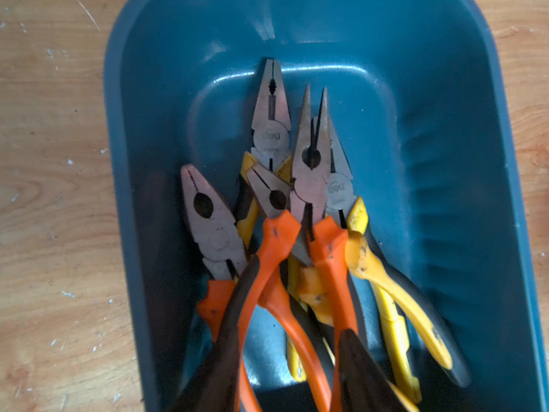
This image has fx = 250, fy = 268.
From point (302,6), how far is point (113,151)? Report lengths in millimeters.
107
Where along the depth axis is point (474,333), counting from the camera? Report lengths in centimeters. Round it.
13
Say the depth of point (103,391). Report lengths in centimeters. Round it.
15
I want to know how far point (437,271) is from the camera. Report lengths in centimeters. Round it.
15
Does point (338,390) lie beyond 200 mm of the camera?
No.
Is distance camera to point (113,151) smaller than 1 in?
No.
